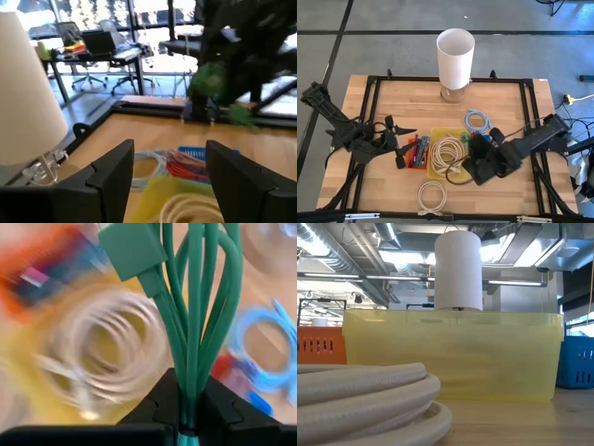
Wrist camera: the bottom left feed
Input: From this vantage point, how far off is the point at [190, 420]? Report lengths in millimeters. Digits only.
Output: 85
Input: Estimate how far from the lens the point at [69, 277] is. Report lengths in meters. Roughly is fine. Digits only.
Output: 0.36
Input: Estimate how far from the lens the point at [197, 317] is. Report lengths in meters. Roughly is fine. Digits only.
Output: 0.08
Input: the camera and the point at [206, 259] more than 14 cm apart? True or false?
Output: false
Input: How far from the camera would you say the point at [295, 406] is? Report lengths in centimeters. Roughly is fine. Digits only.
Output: 35
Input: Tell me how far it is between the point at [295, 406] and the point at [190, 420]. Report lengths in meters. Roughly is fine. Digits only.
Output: 0.36
